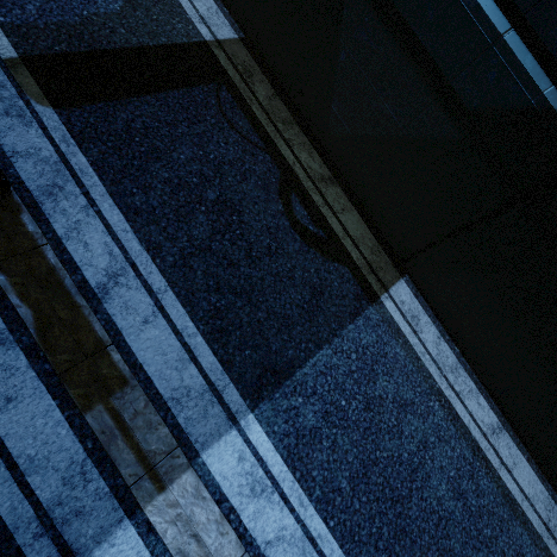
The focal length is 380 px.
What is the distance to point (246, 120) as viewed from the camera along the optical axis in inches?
236

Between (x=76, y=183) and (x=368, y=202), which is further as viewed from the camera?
(x=368, y=202)

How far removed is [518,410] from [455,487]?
1.79m

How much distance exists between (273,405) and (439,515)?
2869 millimetres

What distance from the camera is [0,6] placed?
184 inches

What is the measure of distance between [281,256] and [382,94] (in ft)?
9.07

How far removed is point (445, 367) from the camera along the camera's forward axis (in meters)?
6.22

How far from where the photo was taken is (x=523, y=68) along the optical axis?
4007mm

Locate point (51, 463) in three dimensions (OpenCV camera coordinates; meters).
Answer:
(-2.00, 1.63, 3.44)

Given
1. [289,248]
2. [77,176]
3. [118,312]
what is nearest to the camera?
[118,312]

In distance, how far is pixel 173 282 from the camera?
178 inches

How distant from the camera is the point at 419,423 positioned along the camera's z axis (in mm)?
5563

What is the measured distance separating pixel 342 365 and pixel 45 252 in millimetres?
3820

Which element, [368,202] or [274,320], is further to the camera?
[368,202]

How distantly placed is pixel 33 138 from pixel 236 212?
8.14 ft

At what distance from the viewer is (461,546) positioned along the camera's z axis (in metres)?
5.18

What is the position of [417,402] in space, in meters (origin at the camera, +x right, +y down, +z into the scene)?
(2.07, 1.84, 5.67)

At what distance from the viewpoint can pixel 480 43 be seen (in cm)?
417

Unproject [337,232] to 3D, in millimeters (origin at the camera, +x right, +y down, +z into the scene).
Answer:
(955, -744, 6102)

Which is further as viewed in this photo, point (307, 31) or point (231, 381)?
point (307, 31)

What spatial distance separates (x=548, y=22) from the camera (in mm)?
3706

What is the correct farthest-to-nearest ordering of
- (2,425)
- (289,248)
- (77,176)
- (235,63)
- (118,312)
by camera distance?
1. (235,63)
2. (289,248)
3. (77,176)
4. (118,312)
5. (2,425)

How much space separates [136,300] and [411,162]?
4.27 metres
